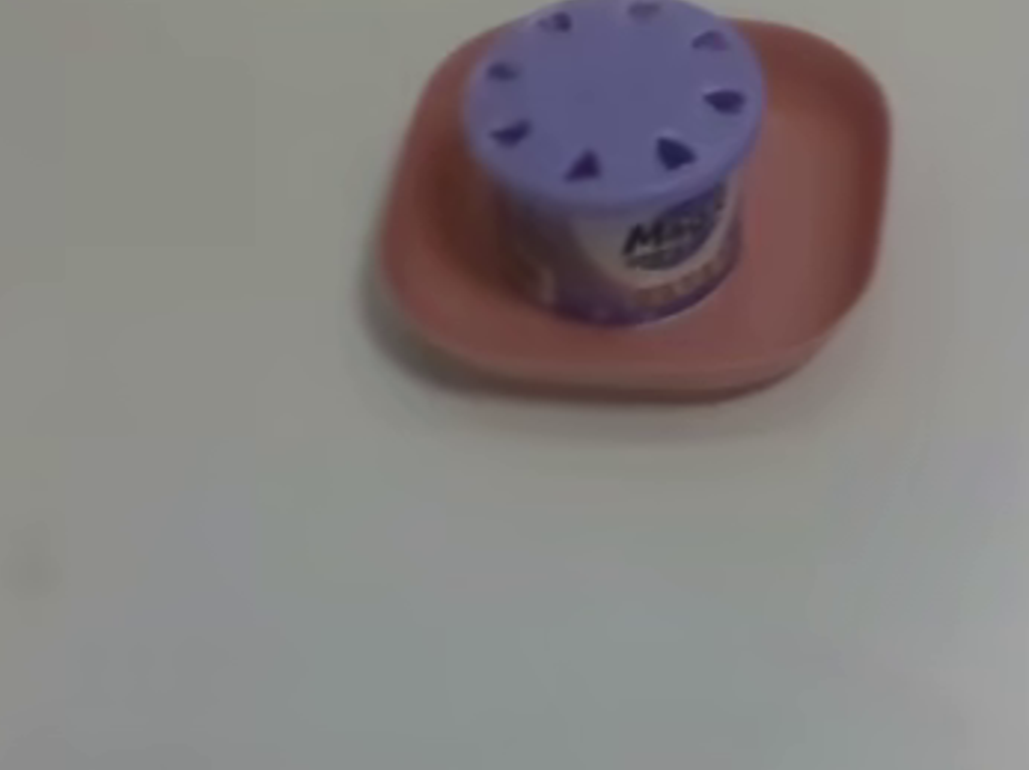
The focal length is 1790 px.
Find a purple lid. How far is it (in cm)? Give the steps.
Position in the image: (608, 102)
Endpoints: (465, 104), (762, 104)
Apparent span = 762 - 465 = 297 px
Actual span ≈ 7.6 cm
Depth = focal length × actual span / apparent span = 1790 × 7.6 / 297 = 45.8 cm
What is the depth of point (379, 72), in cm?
56.5
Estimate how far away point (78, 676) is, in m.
0.436
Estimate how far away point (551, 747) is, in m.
0.419
